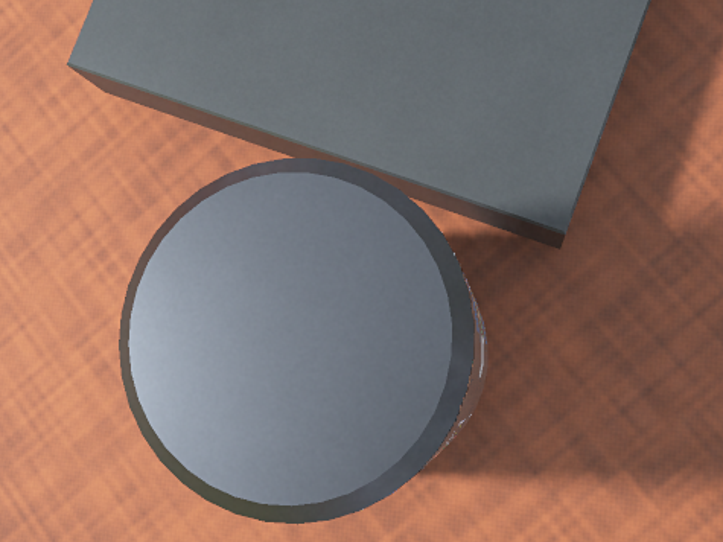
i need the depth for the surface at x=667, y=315 around 0.27 metres
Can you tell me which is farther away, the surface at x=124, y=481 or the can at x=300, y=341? the surface at x=124, y=481
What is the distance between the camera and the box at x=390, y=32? around 0.27 metres
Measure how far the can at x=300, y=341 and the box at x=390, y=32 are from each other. around 0.13 metres
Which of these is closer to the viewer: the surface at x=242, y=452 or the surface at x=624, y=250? the surface at x=242, y=452
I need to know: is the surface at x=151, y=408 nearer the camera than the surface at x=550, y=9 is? yes
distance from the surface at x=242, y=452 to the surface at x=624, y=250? around 0.15 metres
